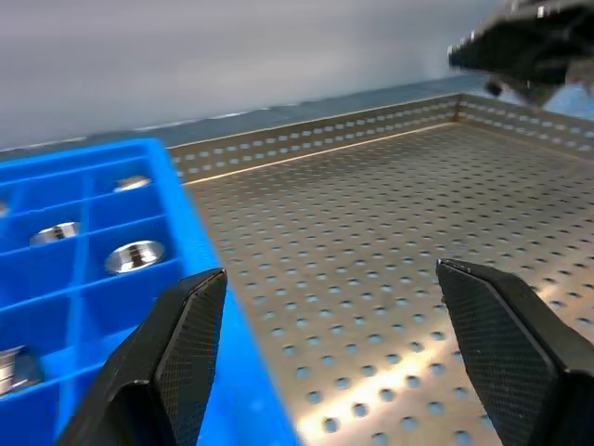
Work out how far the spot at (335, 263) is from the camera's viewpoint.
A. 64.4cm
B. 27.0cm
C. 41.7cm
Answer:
B
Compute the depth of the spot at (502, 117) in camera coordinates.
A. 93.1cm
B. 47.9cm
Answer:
B
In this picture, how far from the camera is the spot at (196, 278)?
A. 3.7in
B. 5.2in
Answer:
A
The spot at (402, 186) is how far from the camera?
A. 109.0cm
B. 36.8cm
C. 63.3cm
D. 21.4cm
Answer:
B
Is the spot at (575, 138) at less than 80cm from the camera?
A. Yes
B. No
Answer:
A
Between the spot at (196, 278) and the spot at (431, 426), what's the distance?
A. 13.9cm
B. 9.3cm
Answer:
A
